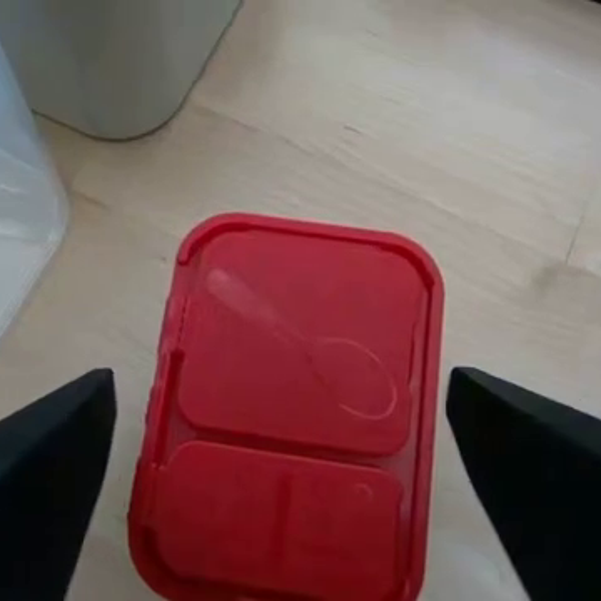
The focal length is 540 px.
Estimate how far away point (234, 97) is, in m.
0.190
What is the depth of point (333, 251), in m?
0.097
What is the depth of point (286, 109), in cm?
18.8
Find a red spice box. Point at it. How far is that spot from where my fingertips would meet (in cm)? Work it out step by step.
Where the fingertips would meet: at (281, 395), depth ~ 10.9 cm
Red spice box: at (291, 409), depth ~ 9.0 cm
Forward = object depth - fingertip depth = 9.0 - 10.9 = -1.9 cm
Right of the fingertips ~ 0.0 cm
Down from the fingertips ~ -0.1 cm
Distance = sqrt(forward**2 + right**2 + down**2) = sqrt((-1.9)**2 + 0.0**2 + (-0.1)**2) = 1.9 cm
